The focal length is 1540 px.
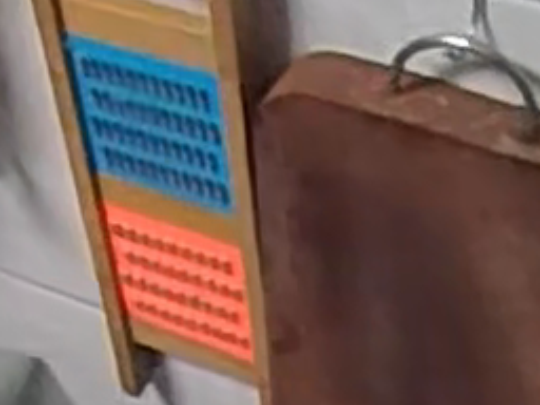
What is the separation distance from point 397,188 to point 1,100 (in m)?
0.24

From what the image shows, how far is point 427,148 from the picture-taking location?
23.80 inches

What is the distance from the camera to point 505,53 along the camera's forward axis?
0.60 meters

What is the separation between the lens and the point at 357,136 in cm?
61.7

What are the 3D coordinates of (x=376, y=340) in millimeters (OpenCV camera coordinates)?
(49, 63, 714)

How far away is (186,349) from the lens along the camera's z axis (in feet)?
2.76

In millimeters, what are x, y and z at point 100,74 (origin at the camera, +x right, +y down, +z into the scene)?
(-77, -58, 694)

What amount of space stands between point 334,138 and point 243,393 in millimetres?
273

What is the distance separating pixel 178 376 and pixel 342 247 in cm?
22.4

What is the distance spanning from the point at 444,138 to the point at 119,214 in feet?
0.72

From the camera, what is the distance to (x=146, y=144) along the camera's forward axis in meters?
0.71

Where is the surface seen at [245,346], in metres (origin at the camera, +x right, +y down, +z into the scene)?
(-0.013, 0.075, 0.801)

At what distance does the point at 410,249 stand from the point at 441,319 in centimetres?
4.3

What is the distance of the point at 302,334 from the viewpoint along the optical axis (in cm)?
74.8

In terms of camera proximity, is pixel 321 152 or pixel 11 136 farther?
pixel 11 136

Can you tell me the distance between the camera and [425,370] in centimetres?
71.3

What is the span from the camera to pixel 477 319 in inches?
26.27

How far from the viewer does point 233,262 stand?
2.454 feet

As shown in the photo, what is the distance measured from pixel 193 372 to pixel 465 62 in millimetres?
318
